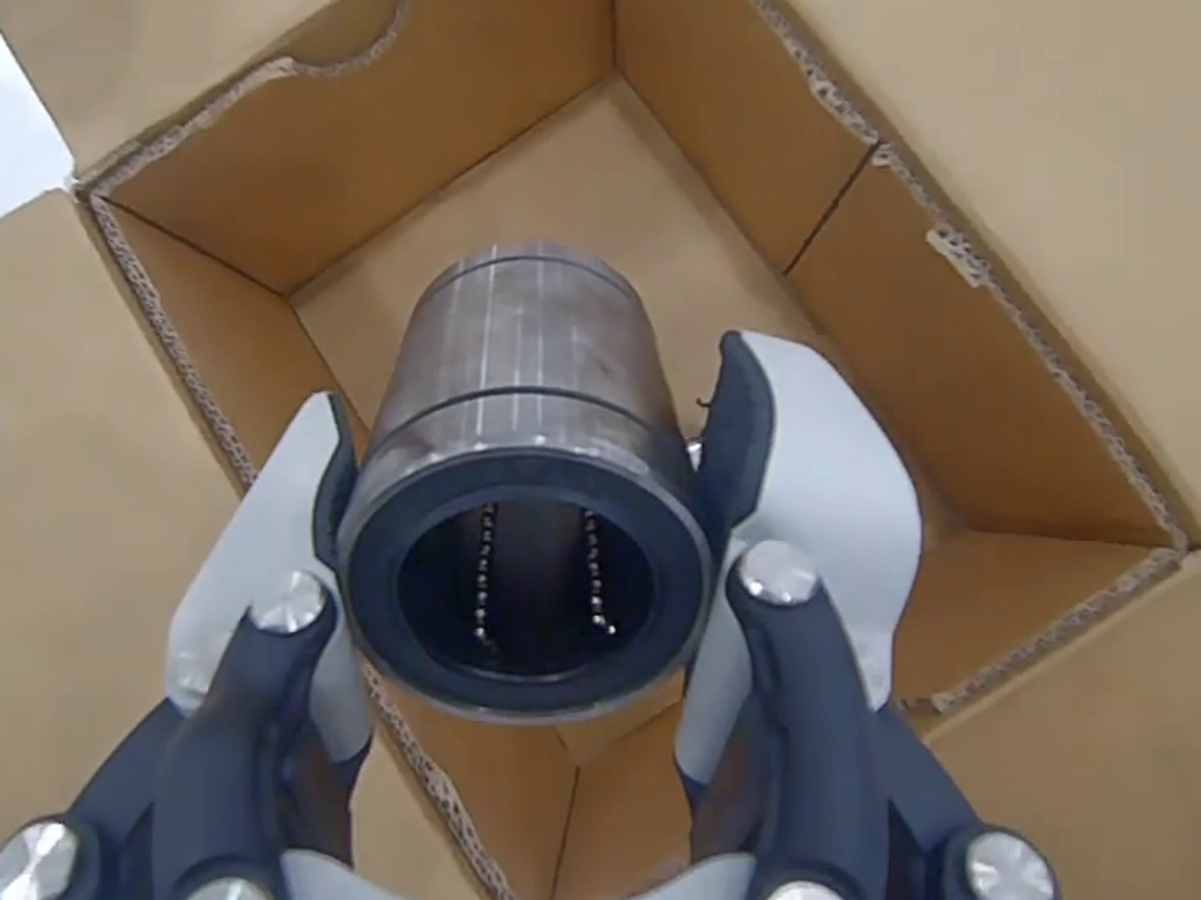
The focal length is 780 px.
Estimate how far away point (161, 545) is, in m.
0.25
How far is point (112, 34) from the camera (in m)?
0.27
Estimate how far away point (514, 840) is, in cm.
25.9
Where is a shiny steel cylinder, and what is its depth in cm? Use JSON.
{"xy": [524, 553], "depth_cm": 11.0}
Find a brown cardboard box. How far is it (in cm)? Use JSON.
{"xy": [899, 46], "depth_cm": 23.0}
